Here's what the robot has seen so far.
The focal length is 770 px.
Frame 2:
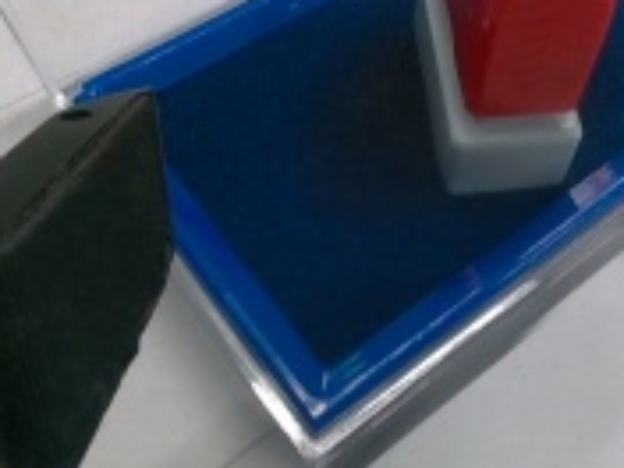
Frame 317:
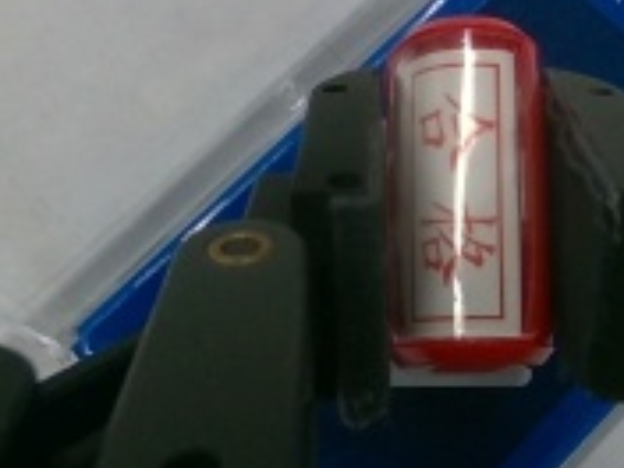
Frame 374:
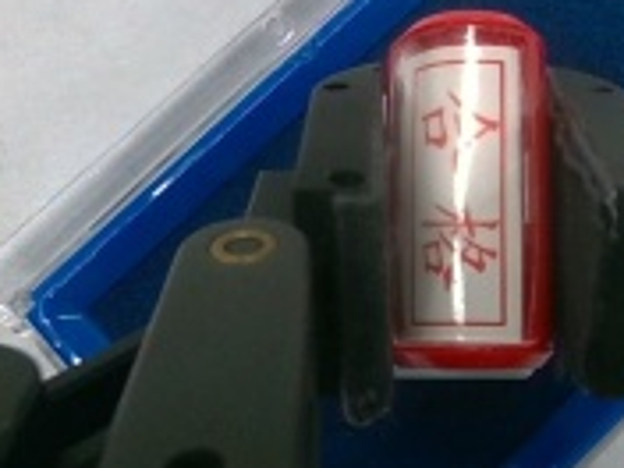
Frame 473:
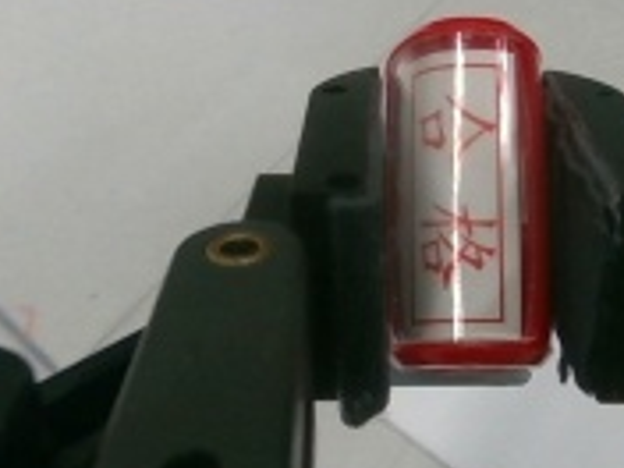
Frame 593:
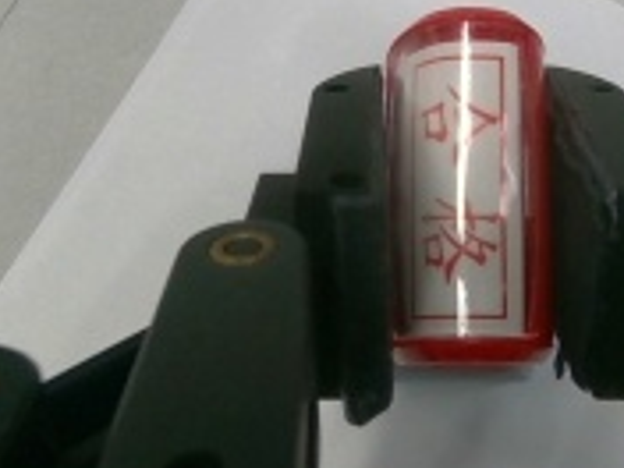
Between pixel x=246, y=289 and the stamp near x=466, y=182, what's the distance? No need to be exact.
4 cm

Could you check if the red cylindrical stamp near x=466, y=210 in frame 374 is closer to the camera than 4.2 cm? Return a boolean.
False

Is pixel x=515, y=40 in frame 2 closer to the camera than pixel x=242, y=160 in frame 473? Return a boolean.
True

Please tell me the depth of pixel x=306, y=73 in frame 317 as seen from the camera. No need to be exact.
18 cm

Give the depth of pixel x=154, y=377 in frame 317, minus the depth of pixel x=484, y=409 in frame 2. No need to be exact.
-7 cm

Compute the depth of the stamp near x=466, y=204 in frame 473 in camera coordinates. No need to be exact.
10 cm

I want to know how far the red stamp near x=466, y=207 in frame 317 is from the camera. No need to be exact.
10 cm

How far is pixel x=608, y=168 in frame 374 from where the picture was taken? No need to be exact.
8 cm

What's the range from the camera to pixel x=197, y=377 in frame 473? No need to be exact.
6 cm

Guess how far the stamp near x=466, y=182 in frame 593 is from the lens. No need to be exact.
10 cm

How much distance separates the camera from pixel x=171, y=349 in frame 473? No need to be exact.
7 cm

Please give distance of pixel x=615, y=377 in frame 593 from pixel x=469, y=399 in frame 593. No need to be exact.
4 cm

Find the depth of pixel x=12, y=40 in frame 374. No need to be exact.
16 cm

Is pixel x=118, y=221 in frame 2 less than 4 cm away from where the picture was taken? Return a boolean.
False

